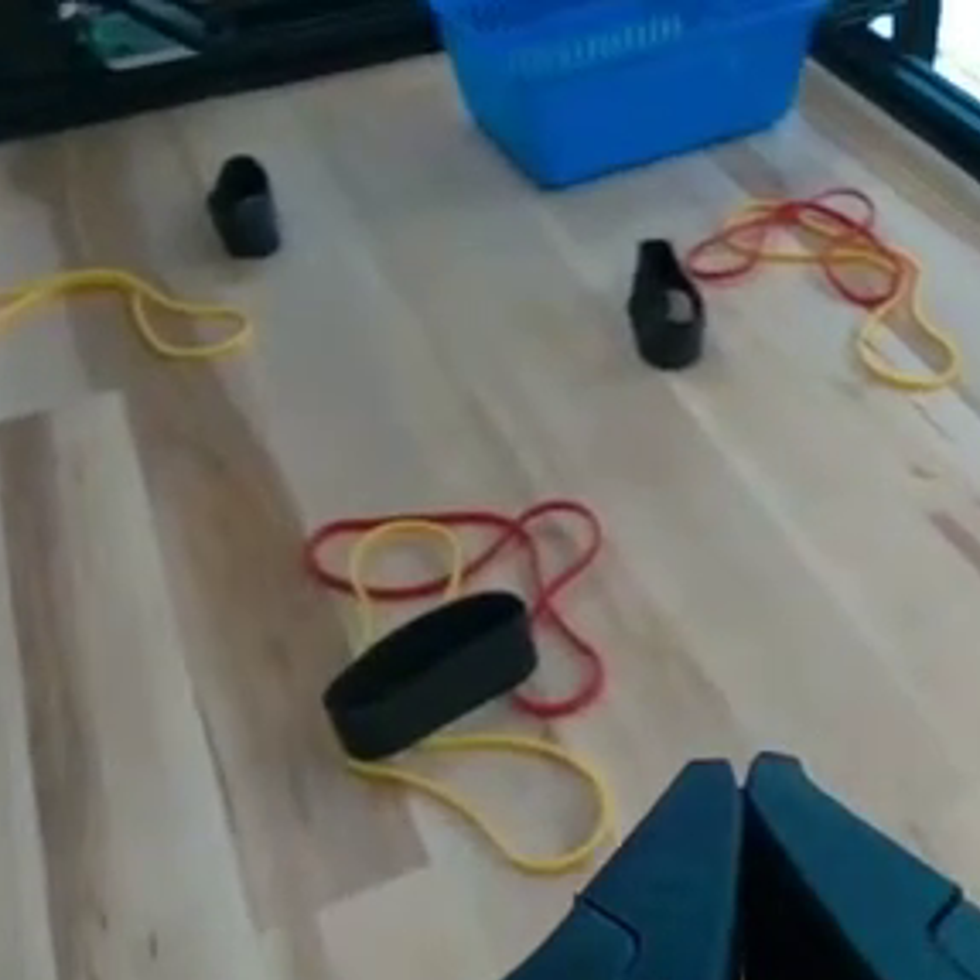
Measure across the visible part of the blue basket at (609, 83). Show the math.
Physical span ~ 14.8 cm
Edges: (462, 93), (793, 93)
Span in pixels = 793 - 462 = 331 px
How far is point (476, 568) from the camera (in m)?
0.335
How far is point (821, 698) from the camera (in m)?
0.304
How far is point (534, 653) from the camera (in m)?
0.303
